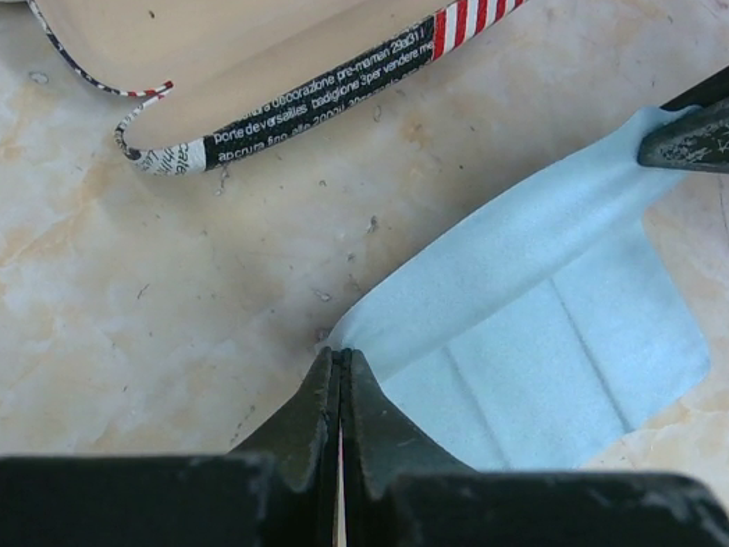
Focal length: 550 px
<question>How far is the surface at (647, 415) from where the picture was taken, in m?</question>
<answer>roughly 0.198 metres</answer>
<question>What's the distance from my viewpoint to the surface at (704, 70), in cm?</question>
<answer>roughly 24.1 centimetres</answer>
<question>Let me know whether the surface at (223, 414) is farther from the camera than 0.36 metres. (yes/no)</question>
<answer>no</answer>
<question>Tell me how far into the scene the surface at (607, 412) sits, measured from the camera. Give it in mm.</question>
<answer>roughly 194 millimetres</answer>
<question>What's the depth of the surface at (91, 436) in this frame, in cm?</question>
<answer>roughly 15.7 centimetres</answer>
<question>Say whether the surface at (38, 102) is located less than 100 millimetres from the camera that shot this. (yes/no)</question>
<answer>no</answer>
